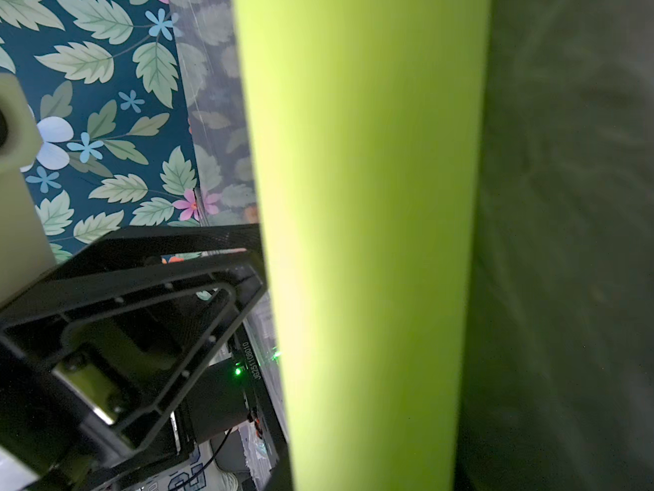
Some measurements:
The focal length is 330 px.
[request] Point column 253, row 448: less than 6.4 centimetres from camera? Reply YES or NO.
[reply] NO
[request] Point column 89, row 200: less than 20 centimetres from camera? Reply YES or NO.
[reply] NO
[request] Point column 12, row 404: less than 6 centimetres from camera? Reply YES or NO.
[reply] NO
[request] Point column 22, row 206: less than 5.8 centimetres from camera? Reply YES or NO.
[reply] NO
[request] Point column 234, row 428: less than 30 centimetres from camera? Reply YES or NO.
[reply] NO
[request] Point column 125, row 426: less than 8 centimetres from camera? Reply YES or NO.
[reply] NO
